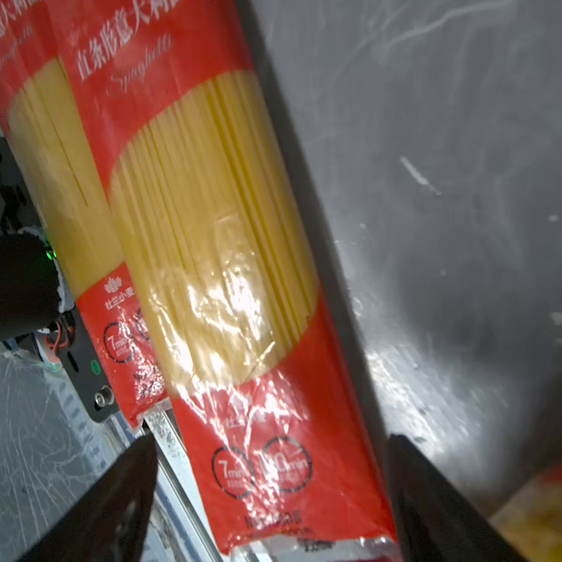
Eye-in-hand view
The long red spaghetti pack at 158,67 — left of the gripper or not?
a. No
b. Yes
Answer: b
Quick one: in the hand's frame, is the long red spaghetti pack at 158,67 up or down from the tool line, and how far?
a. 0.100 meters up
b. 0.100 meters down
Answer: a
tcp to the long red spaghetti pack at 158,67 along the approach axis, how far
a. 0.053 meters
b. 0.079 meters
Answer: b
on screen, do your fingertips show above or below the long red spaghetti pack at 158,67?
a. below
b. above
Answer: a
